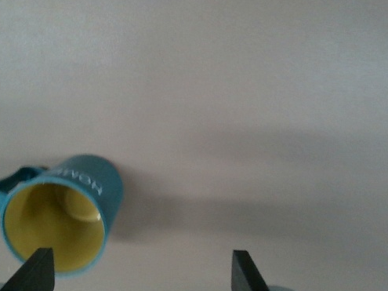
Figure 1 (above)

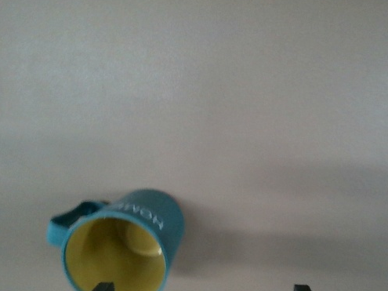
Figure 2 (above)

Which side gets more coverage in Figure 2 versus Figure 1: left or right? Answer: Left
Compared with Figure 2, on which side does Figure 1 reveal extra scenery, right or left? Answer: Right
